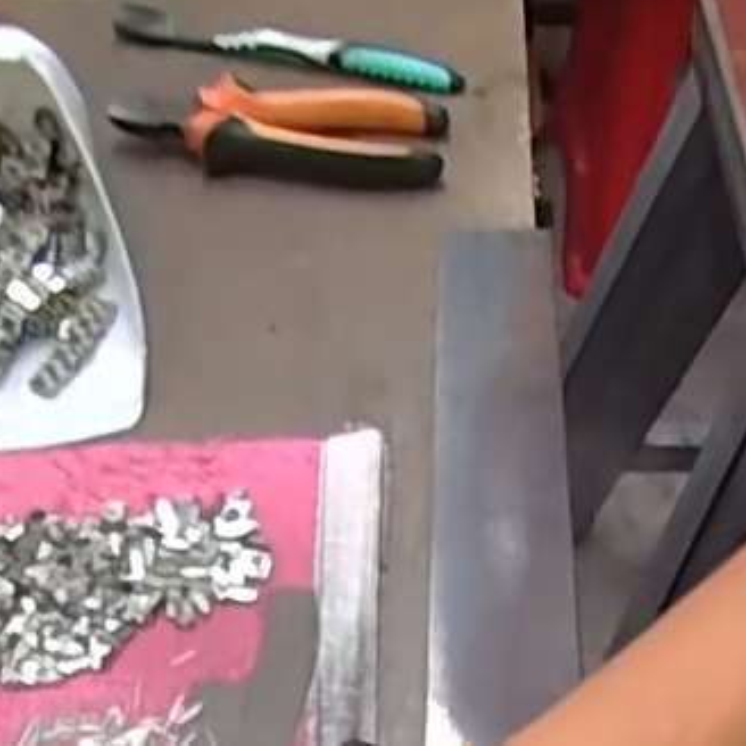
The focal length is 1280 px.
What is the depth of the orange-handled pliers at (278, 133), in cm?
59.5
